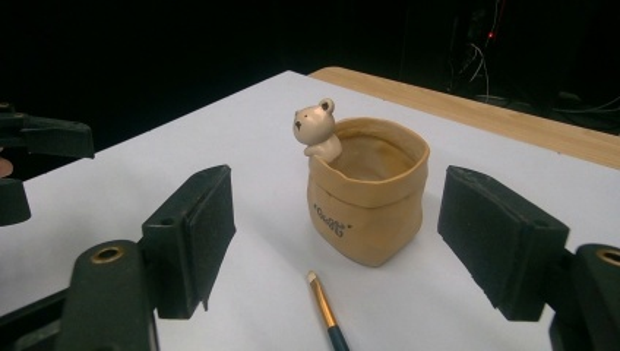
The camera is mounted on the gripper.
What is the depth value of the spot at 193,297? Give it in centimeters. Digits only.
7.3
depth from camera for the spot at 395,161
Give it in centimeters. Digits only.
23.1
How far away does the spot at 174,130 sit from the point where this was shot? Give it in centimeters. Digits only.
41.9
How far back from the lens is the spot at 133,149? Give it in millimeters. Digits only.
391
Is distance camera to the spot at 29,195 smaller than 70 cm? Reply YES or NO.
YES
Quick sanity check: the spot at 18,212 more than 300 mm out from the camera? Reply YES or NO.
NO
